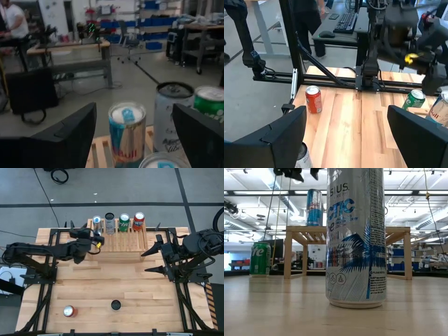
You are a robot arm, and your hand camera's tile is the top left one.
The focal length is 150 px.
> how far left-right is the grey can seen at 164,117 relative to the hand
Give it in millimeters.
Right: 47 mm
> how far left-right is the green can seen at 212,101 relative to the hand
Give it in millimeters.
Right: 137 mm
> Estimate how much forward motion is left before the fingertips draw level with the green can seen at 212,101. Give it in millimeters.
132 mm
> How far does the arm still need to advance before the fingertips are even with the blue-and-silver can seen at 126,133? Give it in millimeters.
64 mm
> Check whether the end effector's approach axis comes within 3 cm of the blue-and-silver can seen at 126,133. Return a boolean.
False
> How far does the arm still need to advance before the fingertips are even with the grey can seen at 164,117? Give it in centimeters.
9 cm
